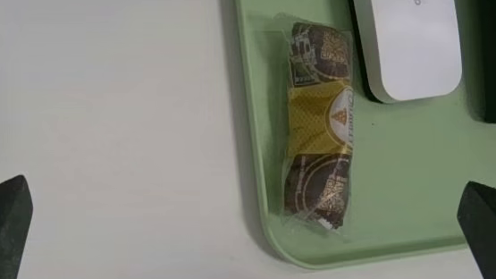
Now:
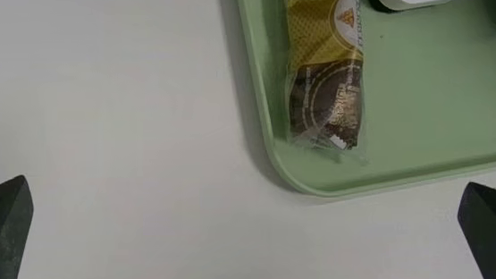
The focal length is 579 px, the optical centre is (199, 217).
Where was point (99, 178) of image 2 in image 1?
[112, 242]
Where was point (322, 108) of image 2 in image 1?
[312, 195]
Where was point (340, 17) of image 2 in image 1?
[334, 116]
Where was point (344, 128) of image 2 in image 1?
[331, 212]
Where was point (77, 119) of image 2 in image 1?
[96, 188]
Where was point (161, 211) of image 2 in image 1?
[164, 273]
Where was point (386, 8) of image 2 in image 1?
[378, 100]
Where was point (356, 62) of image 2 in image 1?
[345, 156]
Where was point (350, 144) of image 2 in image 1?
[336, 225]
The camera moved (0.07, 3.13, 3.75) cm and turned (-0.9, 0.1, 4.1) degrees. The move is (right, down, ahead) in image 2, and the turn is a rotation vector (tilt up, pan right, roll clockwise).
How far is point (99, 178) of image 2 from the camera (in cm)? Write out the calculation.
Match in image 1: (112, 242)
Lens distortion: small
Corrected for the turn = (112, 242) rotated by (0.9, -0.1, -4.1) degrees = (113, 239)
Shift in y = 239 - 178 = 61 px
Pixels from centre = 239 - 217 = 22 px
Depth = (focal length × move down - pixels from centre × move ahead) / shift = (579 × 3.13 - 22 × 3.75) / 61 = (1812.27 - 82.5) / 61 = 1729.77 / 61 = 28.4 cm
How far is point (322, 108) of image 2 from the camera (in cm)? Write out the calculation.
Match in image 1: (312, 195)
Lens distortion: small
Corrected for the turn = (312, 195) rotated by (0.9, -0.1, -4.1) degrees = (309, 178)
Shift in y = 178 - 108 = 70 px
Pixels from centre = 178 - 217 = -39 px
Depth = (focal length × move down - pixels from centre × move ahead) / shift = (579 × 3.13 - (-39) × 3.75) / 70 = (1812.27 - (-146.25)) / 70 = 1958.52 / 70 = 28.0 cm
